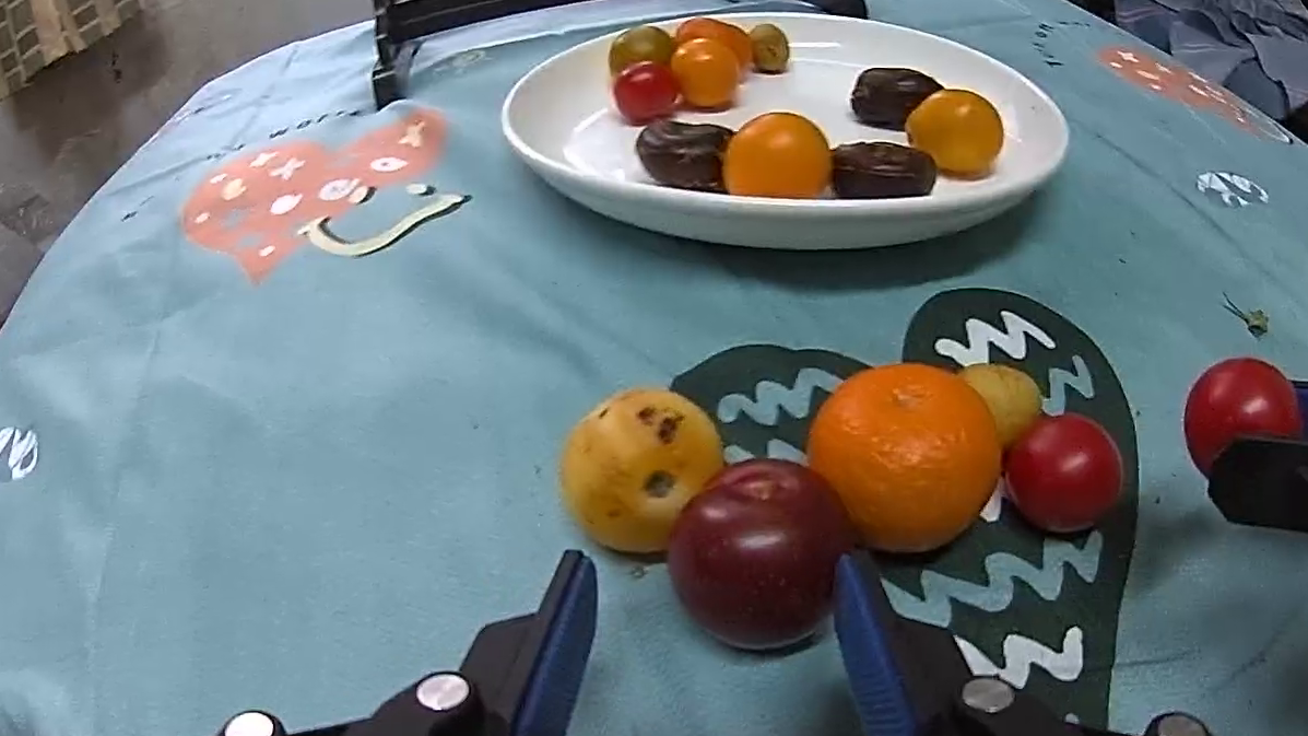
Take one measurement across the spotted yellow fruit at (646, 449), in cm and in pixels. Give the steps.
True size ≈ 3.8 cm
Opposite edges: (587, 535), (683, 397)
Size in the image = √((683 − 587)² + (535 − 397)²) = 168 px
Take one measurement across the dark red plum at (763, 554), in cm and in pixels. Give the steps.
True size ≈ 3.8 cm
Opposite edges: (696, 622), (829, 488)
Size in the image = √((829 − 696)² + (622 − 488)²) = 189 px
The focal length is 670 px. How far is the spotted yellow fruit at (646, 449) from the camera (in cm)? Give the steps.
Depth = focal length × true size ÷ size in the image = 670 × 3.8 ÷ 168 = 15.2 cm
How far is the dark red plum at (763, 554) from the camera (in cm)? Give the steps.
Depth = focal length × true size ÷ size in the image = 670 × 3.8 ÷ 189 = 13.5 cm
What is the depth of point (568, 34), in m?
0.44
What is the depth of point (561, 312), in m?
0.22
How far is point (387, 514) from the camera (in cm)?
16.3
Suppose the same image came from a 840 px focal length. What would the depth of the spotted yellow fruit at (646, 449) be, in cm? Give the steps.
Depth = focal length × true size ÷ size in the image = 840 × 3.8 ÷ 168 = 19.0 cm
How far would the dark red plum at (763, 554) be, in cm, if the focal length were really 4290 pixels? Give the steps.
Depth = focal length × true size ÷ size in the image = 4290 × 3.8 ÷ 189 = 86.3 cm
